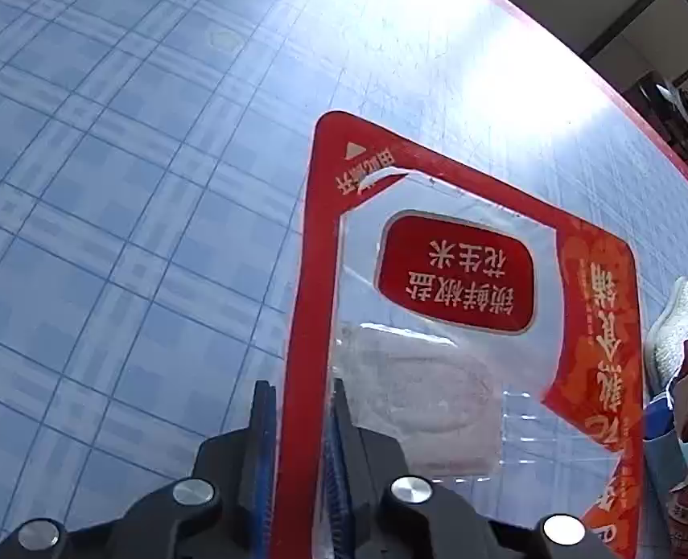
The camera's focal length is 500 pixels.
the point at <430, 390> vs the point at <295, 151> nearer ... the point at <430, 390>
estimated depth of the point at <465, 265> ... 124 millimetres
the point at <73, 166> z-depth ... 154 millimetres
